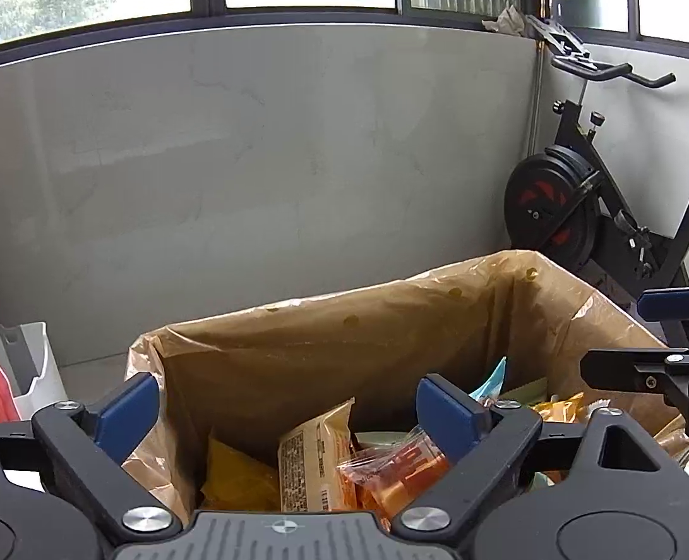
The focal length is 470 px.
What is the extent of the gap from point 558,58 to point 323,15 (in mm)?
790

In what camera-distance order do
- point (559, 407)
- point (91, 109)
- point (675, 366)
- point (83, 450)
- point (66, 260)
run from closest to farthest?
1. point (83, 450)
2. point (675, 366)
3. point (559, 407)
4. point (91, 109)
5. point (66, 260)

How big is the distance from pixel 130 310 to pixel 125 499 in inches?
59.39

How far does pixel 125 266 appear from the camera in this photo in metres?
1.352

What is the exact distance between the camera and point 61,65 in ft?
3.362

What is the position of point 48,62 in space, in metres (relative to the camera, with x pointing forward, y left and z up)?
(1.002, 0.789, 0.599)

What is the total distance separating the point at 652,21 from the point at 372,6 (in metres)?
1.143

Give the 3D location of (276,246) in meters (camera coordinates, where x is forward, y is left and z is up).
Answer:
(1.575, 0.228, 0.113)

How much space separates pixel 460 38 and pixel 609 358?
1707 millimetres

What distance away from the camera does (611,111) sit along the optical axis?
155.1cm

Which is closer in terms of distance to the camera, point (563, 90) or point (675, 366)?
point (675, 366)

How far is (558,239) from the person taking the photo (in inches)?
64.35

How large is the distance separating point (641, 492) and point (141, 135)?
1386 millimetres

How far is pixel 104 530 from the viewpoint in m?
0.058

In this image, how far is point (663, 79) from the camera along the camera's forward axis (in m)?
1.262

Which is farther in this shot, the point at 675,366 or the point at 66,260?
the point at 66,260

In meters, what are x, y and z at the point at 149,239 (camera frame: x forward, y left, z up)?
(1.355, 0.594, 0.122)

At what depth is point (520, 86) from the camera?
1.779 metres

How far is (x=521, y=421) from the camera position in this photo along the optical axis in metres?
0.092

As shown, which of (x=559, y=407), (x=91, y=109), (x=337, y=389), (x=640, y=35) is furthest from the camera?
(x=640, y=35)

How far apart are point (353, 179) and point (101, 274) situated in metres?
0.892

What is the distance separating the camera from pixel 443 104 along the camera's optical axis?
5.428 feet

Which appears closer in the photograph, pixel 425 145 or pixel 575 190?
pixel 575 190
